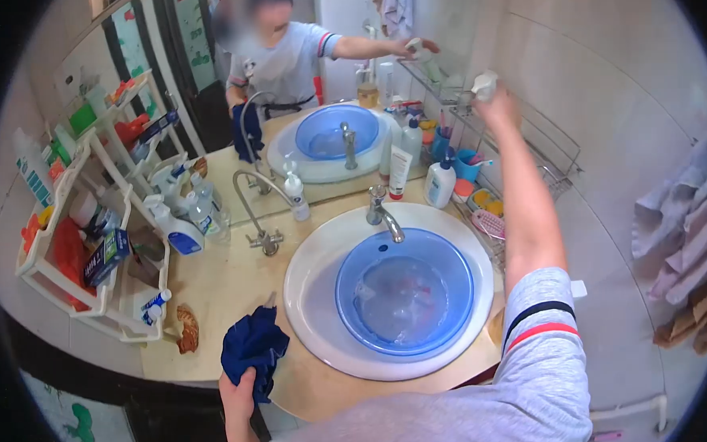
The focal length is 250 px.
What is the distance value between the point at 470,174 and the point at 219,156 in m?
0.910

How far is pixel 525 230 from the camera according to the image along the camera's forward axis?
26.0cm

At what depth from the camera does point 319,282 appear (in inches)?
23.29

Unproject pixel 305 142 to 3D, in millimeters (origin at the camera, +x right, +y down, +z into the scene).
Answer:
(-194, -314, 947)

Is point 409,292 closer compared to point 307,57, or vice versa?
point 409,292

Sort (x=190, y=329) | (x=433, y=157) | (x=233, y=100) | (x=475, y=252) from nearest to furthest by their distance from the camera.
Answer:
(x=190, y=329)
(x=475, y=252)
(x=433, y=157)
(x=233, y=100)

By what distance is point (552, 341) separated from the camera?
0.154 m

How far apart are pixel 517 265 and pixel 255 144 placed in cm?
93.8

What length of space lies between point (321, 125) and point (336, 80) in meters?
0.675

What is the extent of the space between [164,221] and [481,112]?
0.762m

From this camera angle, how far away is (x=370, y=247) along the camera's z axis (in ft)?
2.200

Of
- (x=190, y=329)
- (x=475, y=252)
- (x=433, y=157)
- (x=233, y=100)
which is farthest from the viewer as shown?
(x=233, y=100)

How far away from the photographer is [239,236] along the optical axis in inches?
26.82

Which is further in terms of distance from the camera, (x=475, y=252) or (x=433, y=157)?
(x=433, y=157)

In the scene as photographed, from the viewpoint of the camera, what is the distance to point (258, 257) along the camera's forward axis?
25.42 inches

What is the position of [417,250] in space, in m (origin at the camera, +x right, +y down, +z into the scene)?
(0.181, 0.084, 0.683)

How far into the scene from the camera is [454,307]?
0.591 meters

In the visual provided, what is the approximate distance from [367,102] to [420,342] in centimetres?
99.5

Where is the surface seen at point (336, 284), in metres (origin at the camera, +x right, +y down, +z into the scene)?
(-0.041, 0.155, 0.588)

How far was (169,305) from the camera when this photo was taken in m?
0.530

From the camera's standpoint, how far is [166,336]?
484mm

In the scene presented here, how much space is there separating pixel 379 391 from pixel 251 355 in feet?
0.896
